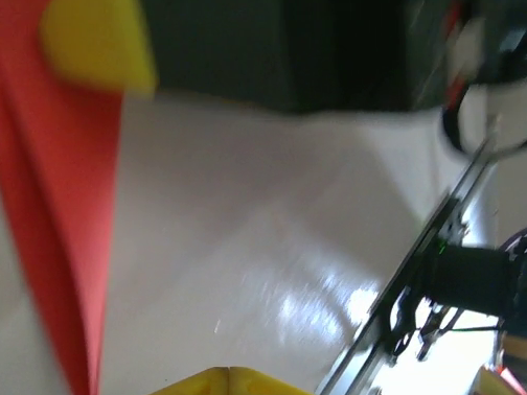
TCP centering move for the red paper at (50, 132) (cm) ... left by 5.3; up by 4.7
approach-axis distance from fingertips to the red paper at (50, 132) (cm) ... 5.3
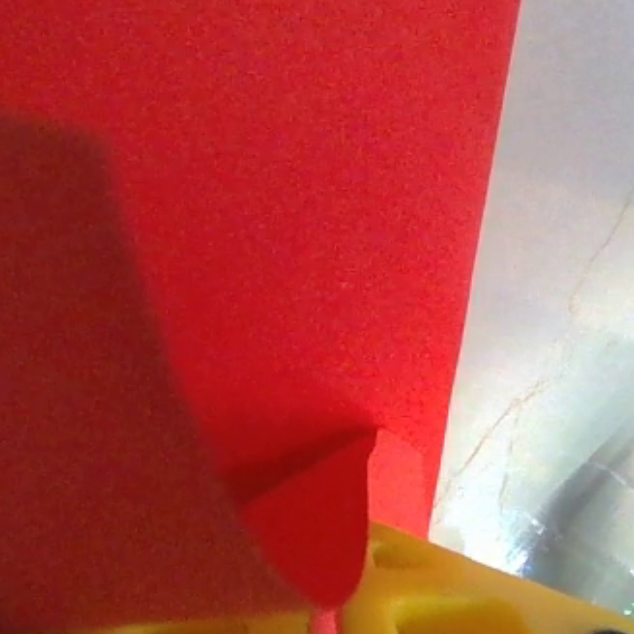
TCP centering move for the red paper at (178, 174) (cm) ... left by 1.2; up by 5.3
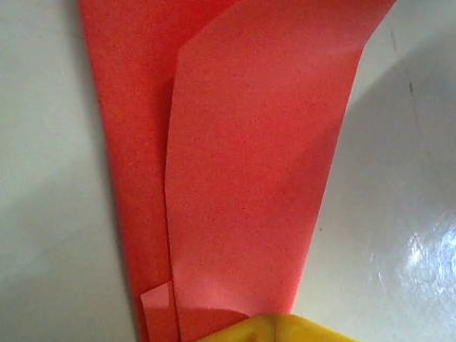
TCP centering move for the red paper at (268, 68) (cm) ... left by 0.1; up by 5.7
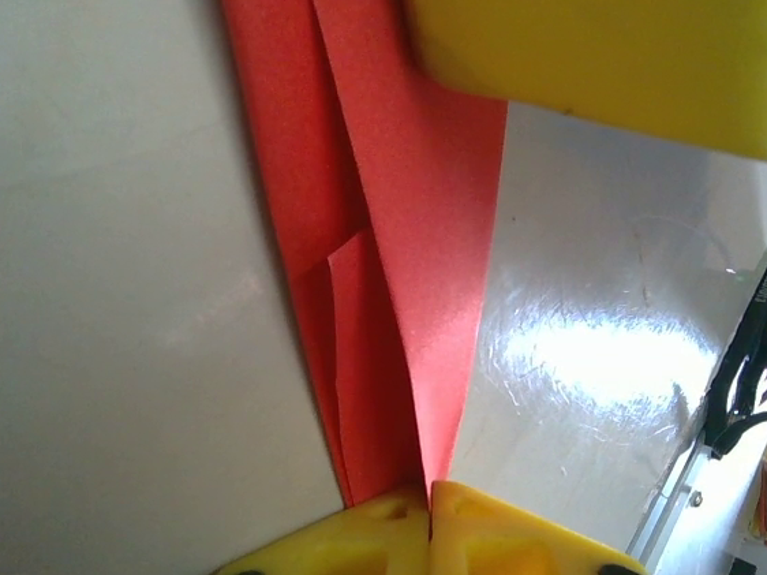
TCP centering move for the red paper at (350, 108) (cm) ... left by 1.0; up by 6.6
